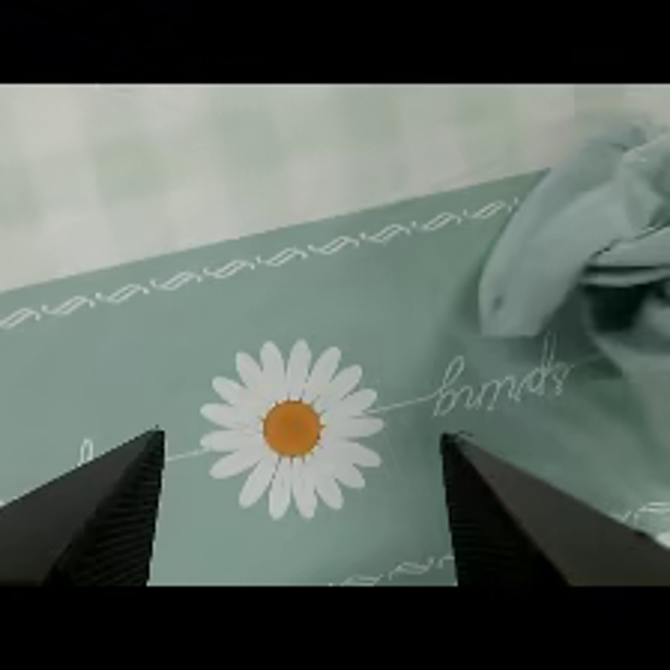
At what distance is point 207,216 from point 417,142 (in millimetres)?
145

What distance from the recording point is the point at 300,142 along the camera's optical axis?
462 millimetres

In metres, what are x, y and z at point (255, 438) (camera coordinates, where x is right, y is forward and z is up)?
(-0.037, 0.466, -0.059)

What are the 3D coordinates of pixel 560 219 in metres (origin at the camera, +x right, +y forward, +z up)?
(0.166, 0.480, 0.085)

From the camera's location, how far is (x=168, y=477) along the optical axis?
0.461 meters

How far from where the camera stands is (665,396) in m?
0.489

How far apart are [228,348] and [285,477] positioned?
92mm

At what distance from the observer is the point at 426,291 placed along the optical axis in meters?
0.473

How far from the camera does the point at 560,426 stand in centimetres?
48.1

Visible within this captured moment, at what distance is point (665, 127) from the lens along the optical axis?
0.484 meters

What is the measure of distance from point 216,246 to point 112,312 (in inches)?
3.08

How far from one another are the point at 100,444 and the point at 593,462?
0.326 m

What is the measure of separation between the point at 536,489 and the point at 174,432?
38.4cm

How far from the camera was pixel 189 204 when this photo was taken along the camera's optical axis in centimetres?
45.7

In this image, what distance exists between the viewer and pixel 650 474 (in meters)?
0.488

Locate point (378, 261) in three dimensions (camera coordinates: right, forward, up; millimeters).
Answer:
(43, 470, 56)

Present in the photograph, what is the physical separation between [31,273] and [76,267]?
2.8 cm

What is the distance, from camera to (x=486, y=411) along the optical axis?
47.7cm
